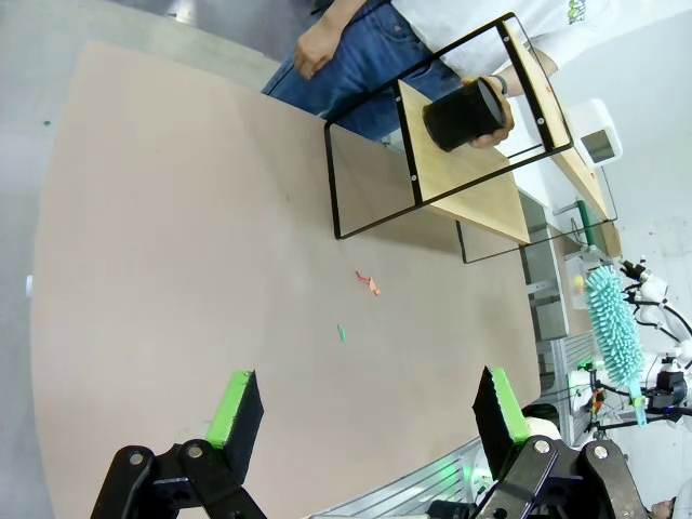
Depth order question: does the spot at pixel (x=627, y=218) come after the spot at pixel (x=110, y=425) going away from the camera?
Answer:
Yes
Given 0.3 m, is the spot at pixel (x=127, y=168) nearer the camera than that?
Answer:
No
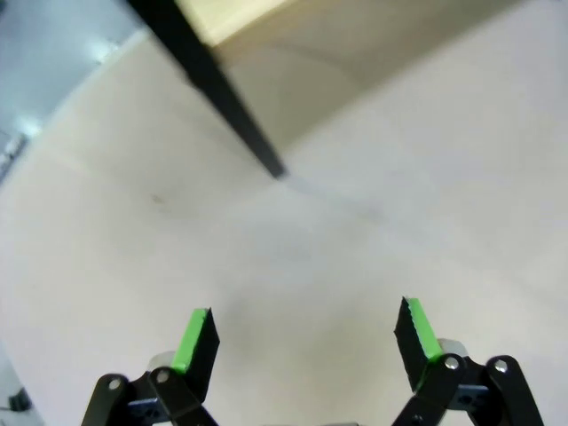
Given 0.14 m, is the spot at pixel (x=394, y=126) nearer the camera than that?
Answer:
No
